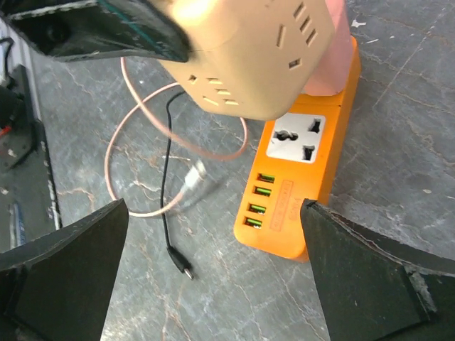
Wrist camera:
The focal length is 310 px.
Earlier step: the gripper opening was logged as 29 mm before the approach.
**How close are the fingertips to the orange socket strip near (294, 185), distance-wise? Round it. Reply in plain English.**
I'd put it at 7 centimeters.

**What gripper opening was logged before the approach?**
The gripper opening was logged as 29 mm.

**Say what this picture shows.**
An orange power strip with USB ports sits on a grey marble-patterned surface beside a pink cable and a black cable, with dark gripper fingers at the bottom edge.

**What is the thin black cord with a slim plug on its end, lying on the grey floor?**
It is a thin black cable with a small connector at its end.

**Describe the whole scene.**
A robot gripper's dark fingers reach in from the bottom of the view over a grey, veined surface. An orange power strip with a white socket and a row of green USB ports lies there, with a large peach-coloured plug-like object at its upper end. A pink cable and a thin black cable lie loose to its left.

